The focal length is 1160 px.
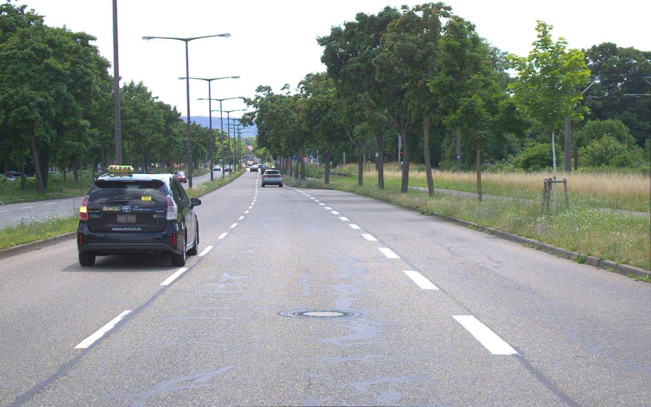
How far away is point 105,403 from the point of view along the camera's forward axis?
7.85m

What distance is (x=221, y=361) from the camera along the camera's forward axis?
9715 millimetres

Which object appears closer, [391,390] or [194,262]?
[391,390]

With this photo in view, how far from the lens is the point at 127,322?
40.1 feet

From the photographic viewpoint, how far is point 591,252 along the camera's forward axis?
857 inches

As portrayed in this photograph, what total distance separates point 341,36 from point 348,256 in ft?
151

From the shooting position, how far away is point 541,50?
31.8 metres

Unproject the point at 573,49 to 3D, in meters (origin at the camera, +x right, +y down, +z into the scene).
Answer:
(6.74, -4.01, 31.31)

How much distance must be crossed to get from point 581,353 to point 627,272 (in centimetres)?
909

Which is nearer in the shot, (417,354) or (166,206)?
(417,354)

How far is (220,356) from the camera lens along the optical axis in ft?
32.9

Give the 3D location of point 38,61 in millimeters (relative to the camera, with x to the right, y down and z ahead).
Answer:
(-19084, -9174, 77743)

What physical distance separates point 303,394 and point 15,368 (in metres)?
2.54

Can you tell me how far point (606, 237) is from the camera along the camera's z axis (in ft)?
74.1

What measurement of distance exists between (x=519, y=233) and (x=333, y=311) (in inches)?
640

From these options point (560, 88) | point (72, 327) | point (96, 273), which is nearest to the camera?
point (72, 327)

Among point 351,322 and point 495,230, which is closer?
point 351,322

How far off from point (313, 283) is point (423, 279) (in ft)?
6.21

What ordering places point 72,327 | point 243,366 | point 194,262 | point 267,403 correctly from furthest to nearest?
point 194,262 → point 72,327 → point 243,366 → point 267,403

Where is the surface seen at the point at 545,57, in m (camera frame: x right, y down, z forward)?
(6.04, -3.83, 31.65)

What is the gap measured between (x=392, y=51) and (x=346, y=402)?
57187 millimetres

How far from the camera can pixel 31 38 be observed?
260ft

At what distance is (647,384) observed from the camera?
894cm
